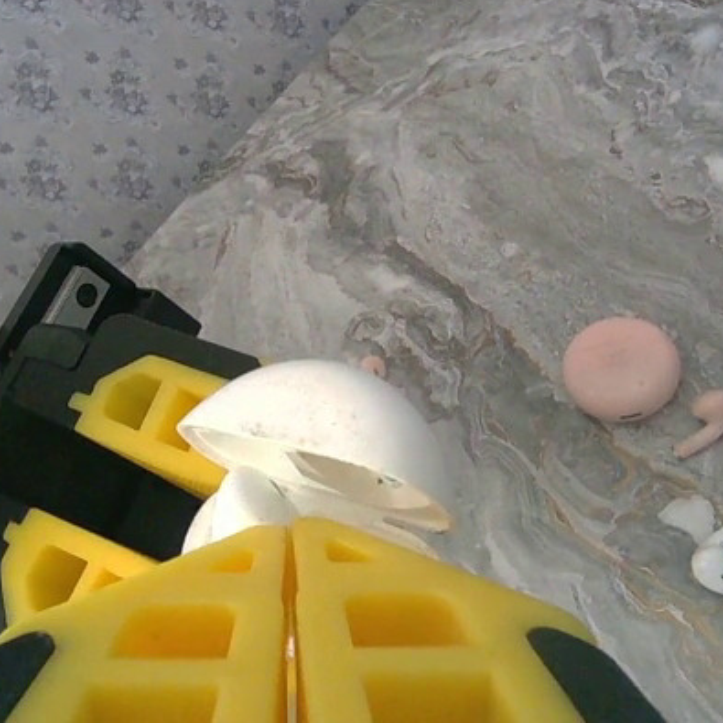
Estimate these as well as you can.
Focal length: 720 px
**Question:** If this photo were flipped vertically, which side would the pink round disc be on, right or left?
**Answer:** right

**Question:** From the camera's view, if the gripper moved a little leftward, would the space between it and the pink round disc get larger or smaller?
**Answer:** larger

